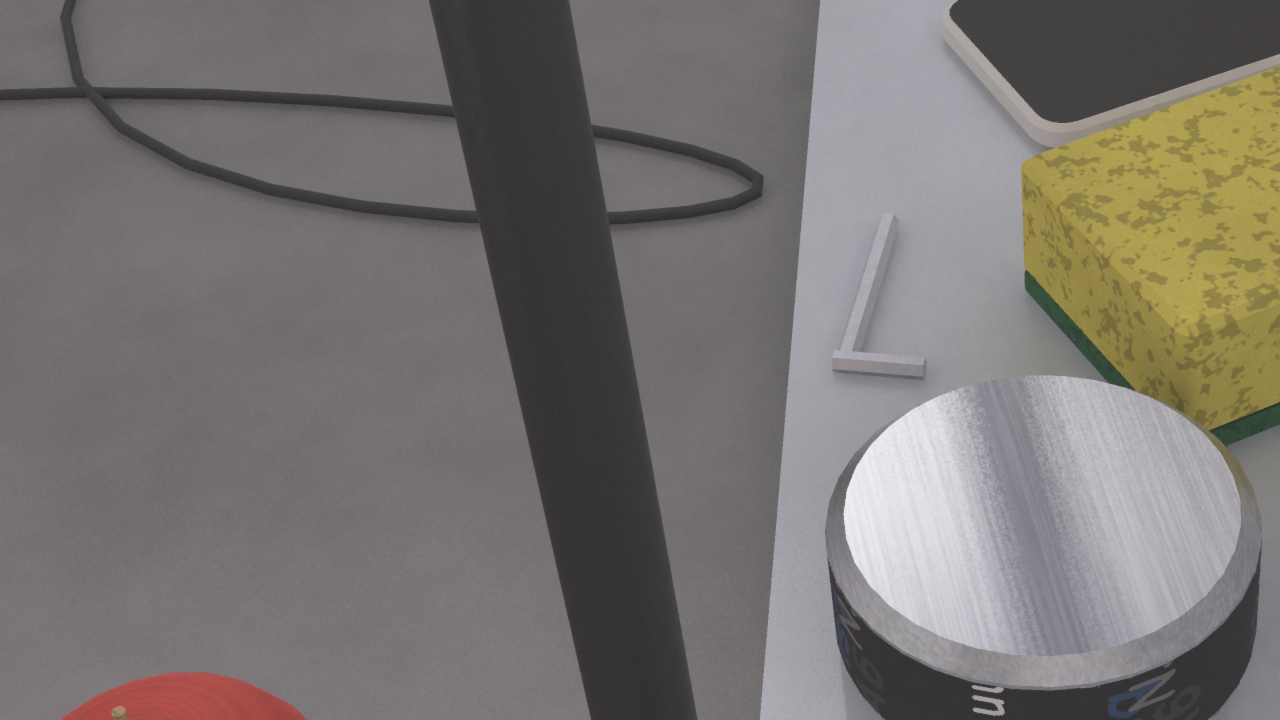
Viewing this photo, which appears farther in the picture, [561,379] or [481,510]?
[481,510]

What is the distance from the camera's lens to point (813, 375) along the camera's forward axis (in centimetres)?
54.8

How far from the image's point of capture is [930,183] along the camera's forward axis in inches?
23.50

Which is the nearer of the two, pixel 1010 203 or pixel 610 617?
pixel 610 617

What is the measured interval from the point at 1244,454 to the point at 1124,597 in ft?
0.284

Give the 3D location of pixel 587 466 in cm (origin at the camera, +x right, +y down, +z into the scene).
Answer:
(-0.7, 1.3, 29.1)

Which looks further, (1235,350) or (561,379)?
(1235,350)

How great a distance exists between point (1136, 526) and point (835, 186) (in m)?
0.174

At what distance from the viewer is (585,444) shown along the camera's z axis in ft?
0.947

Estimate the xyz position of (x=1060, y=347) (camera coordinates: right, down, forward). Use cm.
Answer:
(9.8, -0.3, 54.4)

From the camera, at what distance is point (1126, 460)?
0.465 meters

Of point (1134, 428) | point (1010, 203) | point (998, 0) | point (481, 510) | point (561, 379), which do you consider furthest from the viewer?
point (998, 0)

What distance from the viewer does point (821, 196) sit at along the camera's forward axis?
599 mm

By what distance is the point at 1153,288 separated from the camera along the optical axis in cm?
49.7

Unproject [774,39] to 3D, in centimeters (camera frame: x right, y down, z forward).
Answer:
(3.9, -9.3, 67.6)

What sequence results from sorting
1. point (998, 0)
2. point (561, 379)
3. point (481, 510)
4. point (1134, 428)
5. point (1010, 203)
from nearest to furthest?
point (561, 379) → point (1134, 428) → point (481, 510) → point (1010, 203) → point (998, 0)

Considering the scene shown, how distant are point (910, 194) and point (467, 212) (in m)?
0.120

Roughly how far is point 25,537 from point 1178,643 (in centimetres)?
27.8

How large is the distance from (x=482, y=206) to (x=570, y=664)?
0.830 ft

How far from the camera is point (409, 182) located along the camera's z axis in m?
0.647

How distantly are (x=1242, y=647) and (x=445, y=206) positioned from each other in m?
0.269

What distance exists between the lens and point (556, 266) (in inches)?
10.63

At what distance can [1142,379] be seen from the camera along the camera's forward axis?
51.3 cm
